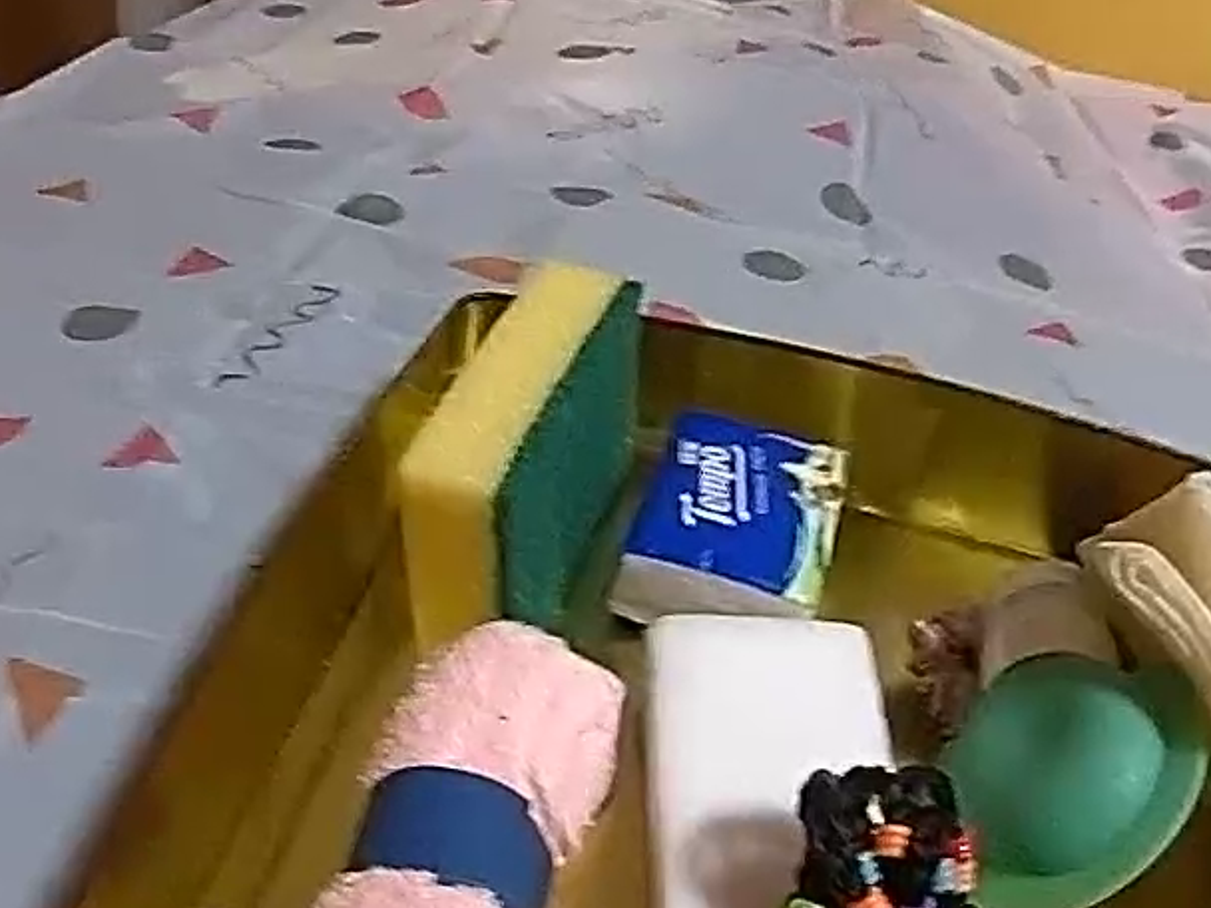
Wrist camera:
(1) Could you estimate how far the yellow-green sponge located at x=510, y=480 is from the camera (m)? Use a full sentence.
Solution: The yellow-green sponge located at x=510, y=480 appears at a camera distance of 0.276m.
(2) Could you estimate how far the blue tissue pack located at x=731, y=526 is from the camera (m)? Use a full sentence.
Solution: The blue tissue pack located at x=731, y=526 appears at a camera distance of 0.317m.
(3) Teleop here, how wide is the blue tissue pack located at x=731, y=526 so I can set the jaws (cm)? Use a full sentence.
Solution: A gripper closing on the blue tissue pack located at x=731, y=526 needs an opening of about 5.3cm.
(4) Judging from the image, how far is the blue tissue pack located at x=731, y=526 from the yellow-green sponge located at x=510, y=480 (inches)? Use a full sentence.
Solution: Taking depth into account, the blue tissue pack located at x=731, y=526 and the yellow-green sponge located at x=510, y=480 are 2.8in apart.
